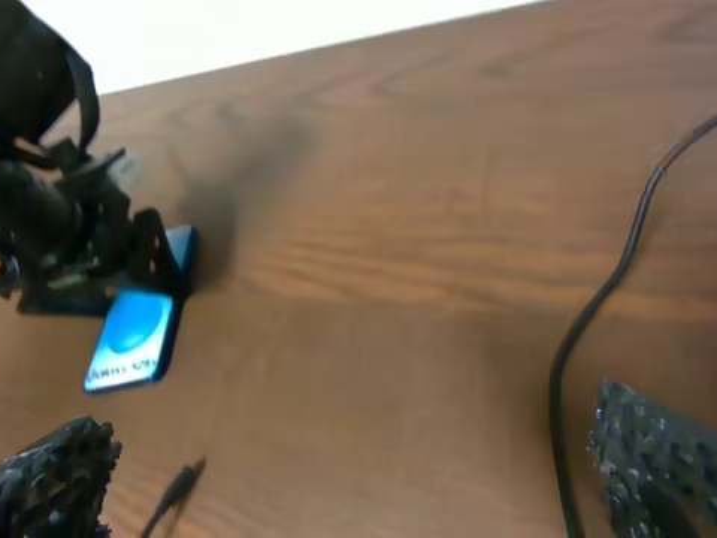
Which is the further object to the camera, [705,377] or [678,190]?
[678,190]

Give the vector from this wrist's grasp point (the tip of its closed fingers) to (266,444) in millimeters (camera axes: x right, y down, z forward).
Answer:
(-50, 72, 196)

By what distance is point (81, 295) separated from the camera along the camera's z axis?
0.322 metres

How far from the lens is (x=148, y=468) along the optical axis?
308 millimetres

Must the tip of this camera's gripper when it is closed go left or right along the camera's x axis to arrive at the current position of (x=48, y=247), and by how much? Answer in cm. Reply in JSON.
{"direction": "left", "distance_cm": 18.7}

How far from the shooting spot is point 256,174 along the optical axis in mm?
463

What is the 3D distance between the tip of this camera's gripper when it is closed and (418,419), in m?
0.185

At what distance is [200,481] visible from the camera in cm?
29.0

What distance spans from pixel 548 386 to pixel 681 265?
0.101m

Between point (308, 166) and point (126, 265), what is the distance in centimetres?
18.9

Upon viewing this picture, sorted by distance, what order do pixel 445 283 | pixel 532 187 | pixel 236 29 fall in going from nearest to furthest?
pixel 445 283, pixel 532 187, pixel 236 29

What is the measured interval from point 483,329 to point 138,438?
0.242 metres

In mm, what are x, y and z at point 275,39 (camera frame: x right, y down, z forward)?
(-102, -280, 584)

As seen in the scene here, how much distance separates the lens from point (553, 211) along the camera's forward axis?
0.323 m

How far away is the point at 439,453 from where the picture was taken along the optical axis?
0.837ft

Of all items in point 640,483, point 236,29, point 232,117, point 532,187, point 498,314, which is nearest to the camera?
point 640,483

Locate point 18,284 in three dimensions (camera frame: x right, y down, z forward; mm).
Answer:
(-227, 10, 309)

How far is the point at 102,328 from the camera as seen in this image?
405mm

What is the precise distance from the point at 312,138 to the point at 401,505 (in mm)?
335

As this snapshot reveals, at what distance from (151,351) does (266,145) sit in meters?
0.237

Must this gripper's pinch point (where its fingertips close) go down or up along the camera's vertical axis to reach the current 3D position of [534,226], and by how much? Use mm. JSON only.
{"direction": "up", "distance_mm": 62}

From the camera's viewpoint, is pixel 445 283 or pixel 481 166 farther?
pixel 481 166

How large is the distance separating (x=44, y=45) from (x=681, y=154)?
38.9 cm

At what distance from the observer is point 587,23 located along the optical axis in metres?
0.431

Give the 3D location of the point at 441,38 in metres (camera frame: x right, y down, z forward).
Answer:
(0.084, -0.235, 0.496)

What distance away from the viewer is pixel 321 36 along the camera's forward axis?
22.25 inches

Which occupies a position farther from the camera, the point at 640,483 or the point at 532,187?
the point at 532,187
